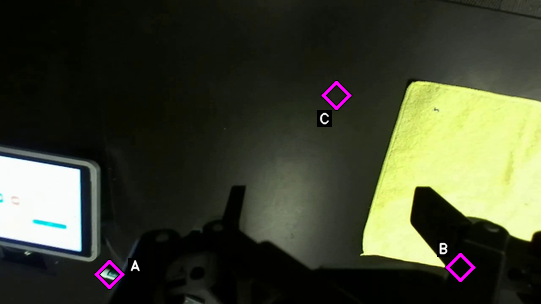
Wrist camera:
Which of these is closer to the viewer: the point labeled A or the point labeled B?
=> The nearer to the camera, of the point labeled A and the point labeled B, is the point labeled B.
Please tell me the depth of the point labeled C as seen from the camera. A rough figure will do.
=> The distance between the lens and the point labeled C is 44 centimeters.
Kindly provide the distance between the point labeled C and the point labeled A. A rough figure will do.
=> As the crow flies, the point labeled C to the point labeled A is 61 centimeters.
